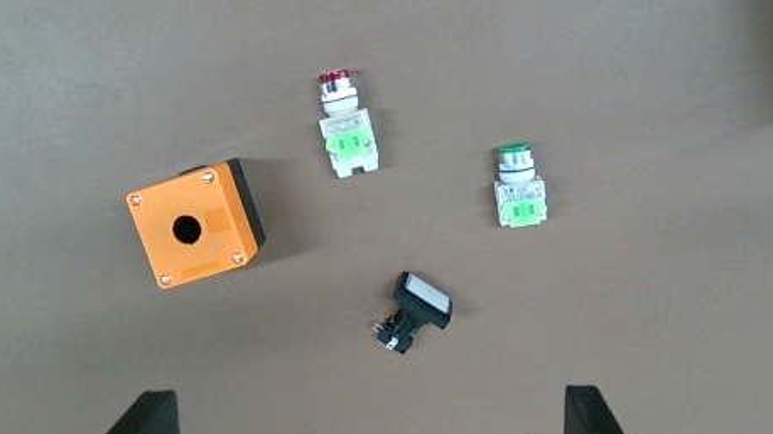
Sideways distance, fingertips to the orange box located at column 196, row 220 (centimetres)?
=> left 15.3 cm
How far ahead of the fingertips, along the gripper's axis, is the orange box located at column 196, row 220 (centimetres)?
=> roughly 31.7 cm
